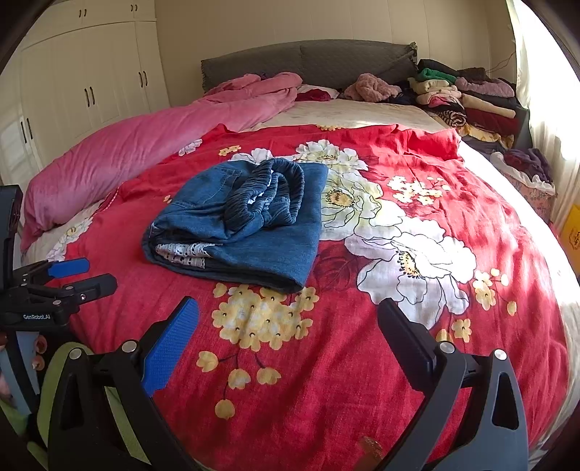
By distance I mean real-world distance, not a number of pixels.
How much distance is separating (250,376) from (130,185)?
1.713 feet

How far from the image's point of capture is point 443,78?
1.023 metres

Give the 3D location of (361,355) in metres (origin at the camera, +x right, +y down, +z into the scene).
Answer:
(0.054, 0.086, 0.141)

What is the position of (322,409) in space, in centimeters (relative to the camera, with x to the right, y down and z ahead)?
(2.4, 11.7, 11.8)

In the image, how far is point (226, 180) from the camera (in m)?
0.285

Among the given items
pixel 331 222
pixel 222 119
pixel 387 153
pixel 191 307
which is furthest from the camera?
pixel 222 119

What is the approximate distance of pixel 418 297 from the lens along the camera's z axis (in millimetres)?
169

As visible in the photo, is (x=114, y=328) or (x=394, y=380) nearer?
(x=394, y=380)

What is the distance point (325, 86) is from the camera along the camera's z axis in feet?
5.370

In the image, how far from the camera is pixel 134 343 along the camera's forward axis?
0.063 m

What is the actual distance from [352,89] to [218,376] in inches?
75.49

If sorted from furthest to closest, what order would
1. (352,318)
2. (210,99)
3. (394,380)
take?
(210,99), (352,318), (394,380)

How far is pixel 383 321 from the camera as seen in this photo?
9.7cm

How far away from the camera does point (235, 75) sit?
1776 mm

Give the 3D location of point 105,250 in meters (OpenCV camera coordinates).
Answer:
(-0.295, 0.019, 0.270)

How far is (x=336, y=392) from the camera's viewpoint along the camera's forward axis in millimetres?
124

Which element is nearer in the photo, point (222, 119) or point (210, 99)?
point (222, 119)

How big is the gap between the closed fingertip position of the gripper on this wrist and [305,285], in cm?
7.1

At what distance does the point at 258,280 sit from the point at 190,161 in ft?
1.236

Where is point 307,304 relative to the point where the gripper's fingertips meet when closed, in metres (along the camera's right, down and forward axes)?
(0.015, 0.021, 0.055)

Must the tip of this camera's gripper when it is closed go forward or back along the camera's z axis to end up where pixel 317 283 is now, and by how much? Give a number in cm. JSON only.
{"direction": "forward", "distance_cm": 6.7}

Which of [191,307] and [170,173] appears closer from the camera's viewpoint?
[191,307]

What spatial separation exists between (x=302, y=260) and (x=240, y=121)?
768 mm

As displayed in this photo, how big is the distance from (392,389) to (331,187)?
0.273 meters

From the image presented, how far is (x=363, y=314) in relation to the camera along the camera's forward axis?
0.552 feet

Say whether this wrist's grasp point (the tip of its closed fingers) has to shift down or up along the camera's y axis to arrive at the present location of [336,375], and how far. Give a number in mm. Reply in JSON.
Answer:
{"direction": "down", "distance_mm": 60}

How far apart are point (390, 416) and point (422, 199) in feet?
0.949
